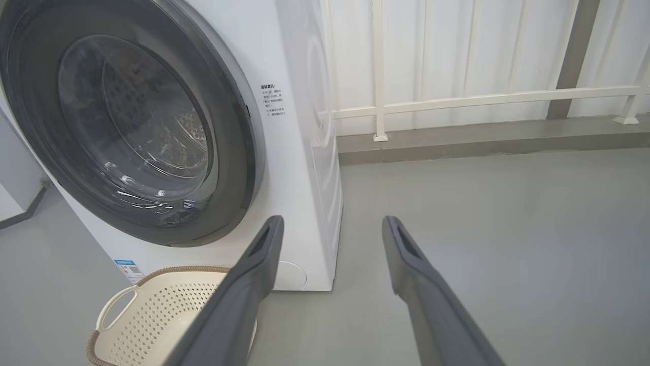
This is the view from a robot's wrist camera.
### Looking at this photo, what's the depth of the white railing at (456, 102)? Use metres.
1.101 m

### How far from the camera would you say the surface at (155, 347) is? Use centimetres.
54.1 cm

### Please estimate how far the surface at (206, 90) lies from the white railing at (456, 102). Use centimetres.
109.3 cm

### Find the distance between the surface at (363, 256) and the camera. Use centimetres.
70.6 cm

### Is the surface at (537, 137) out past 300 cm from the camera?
No

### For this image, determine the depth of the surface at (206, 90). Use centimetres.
34.2 cm

